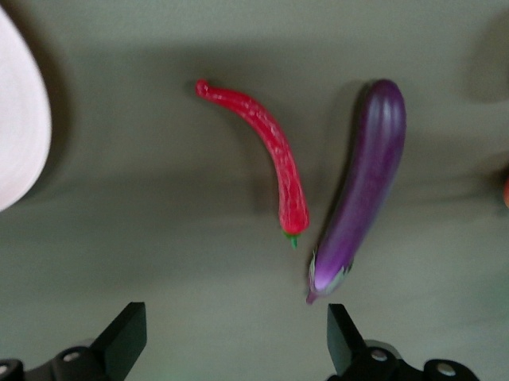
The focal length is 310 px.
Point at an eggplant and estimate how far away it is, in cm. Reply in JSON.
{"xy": [378, 143], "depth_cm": 25.0}
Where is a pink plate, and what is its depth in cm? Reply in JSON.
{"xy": [25, 117], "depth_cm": 20.9}
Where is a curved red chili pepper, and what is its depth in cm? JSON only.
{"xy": [294, 214], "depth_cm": 28.1}
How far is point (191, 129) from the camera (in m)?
0.25
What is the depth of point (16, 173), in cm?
22.6
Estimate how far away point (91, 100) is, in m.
0.22
